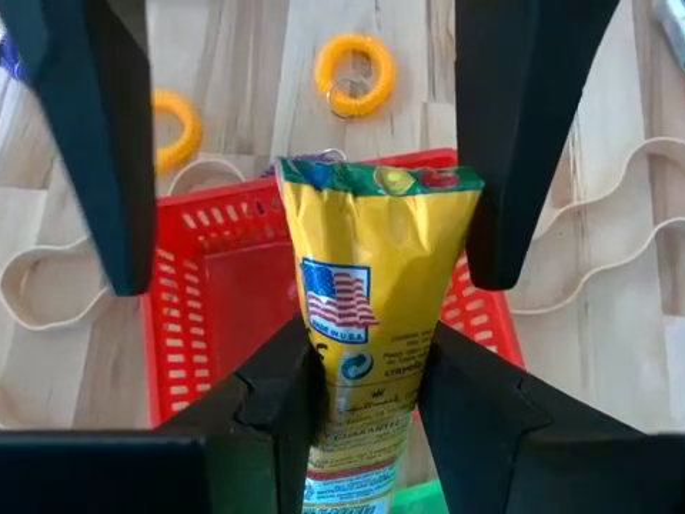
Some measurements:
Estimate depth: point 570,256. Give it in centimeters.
26.1 cm

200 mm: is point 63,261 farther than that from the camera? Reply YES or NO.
YES

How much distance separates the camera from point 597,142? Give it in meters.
0.279 m

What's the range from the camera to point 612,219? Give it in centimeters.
26.6 cm

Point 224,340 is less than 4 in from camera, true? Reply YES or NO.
NO

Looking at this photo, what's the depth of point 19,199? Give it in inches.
10.5 in

